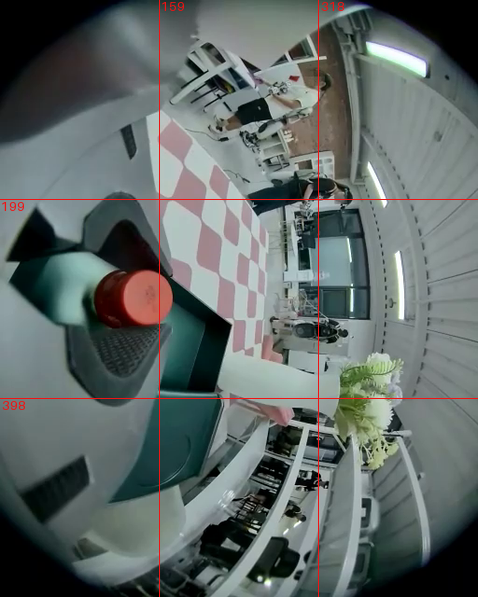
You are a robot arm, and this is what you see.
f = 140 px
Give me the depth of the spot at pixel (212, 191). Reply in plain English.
In this image, the depth of the spot at pixel (212, 191) is roughly 260 millimeters.

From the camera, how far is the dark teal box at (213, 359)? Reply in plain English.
In camera coordinates, the dark teal box at (213, 359) has a depth of 219 millimeters.

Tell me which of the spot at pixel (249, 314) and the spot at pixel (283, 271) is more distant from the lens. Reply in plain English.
Ranking the spot at pixel (249, 314) and the spot at pixel (283, 271) by depth, the farther comes out as the spot at pixel (283, 271).

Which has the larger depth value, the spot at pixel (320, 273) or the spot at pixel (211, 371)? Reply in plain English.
Of the spot at pixel (320, 273) and the spot at pixel (211, 371), the one farther from the camera is the spot at pixel (320, 273).

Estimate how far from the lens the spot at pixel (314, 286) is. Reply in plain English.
Along the camera's viewing axis, the spot at pixel (314, 286) is 4237 millimeters out.

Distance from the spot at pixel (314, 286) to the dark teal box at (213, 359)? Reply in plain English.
Straight-line distance, the dark teal box at (213, 359) to the spot at pixel (314, 286): 4731 millimeters.

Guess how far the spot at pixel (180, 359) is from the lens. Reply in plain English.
Looking through the camera, the spot at pixel (180, 359) is about 207 millimeters away.

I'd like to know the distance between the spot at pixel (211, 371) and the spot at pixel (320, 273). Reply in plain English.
The distance from the spot at pixel (211, 371) to the spot at pixel (320, 273) is 4447 millimeters.

